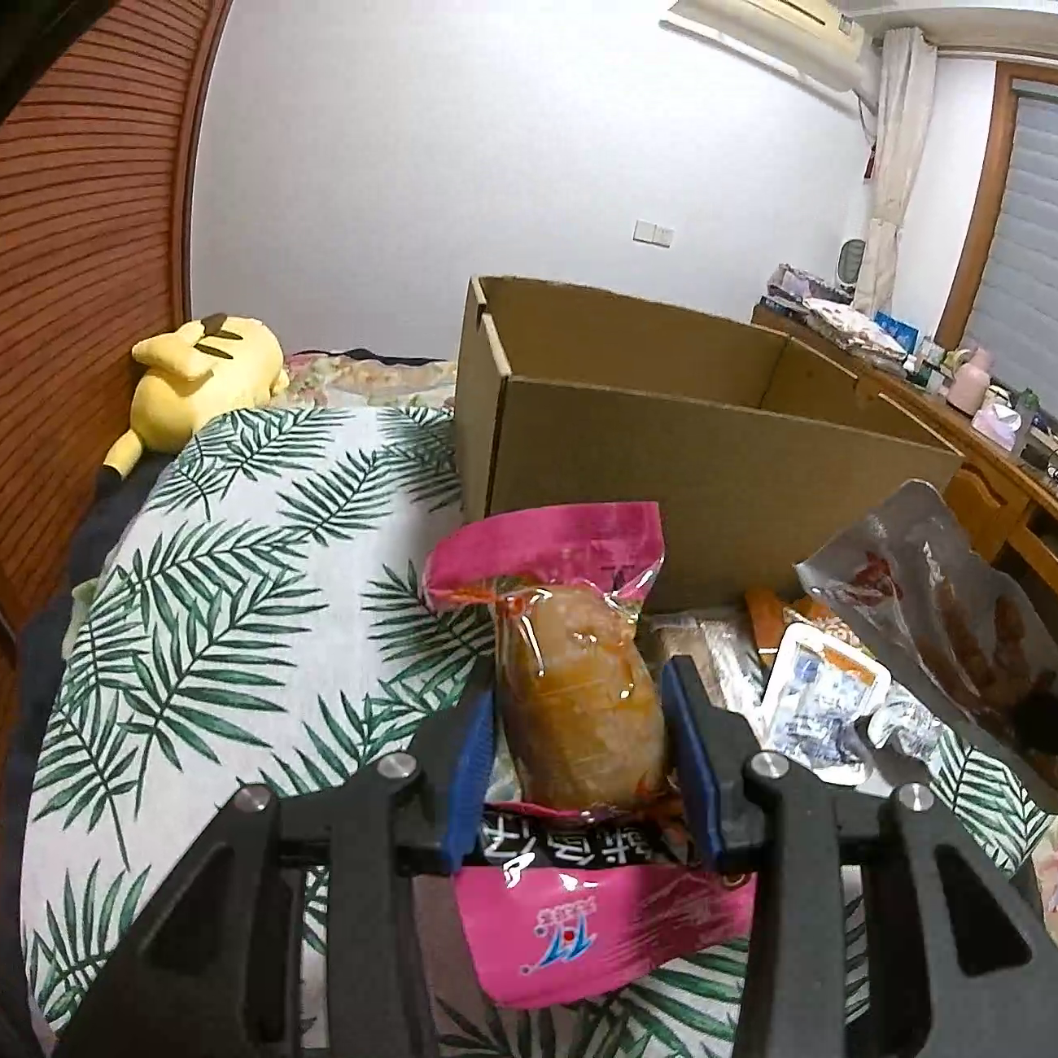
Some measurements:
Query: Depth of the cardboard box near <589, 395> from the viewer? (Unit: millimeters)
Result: 176 millimeters or so.
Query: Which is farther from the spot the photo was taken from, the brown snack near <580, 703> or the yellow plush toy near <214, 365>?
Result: The yellow plush toy is further.
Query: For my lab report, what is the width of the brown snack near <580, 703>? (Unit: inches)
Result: roughly 1.3 inches
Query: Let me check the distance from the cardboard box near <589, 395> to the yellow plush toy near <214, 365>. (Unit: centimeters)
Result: Close to 88.2 centimeters.
